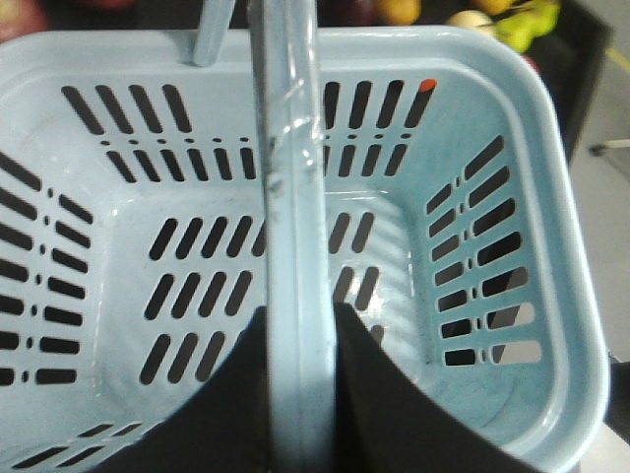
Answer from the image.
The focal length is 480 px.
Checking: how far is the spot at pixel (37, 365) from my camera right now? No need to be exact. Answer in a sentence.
The spot at pixel (37, 365) is at a depth of 26 cm.
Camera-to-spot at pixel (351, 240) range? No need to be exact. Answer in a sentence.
The camera sees the spot at pixel (351, 240) at a depth of 35 cm.
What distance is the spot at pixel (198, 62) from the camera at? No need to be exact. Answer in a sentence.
From the lens, the spot at pixel (198, 62) is about 23 cm away.
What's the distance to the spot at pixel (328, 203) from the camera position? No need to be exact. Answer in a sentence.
The distance from the camera to the spot at pixel (328, 203) comes out to 37 cm.
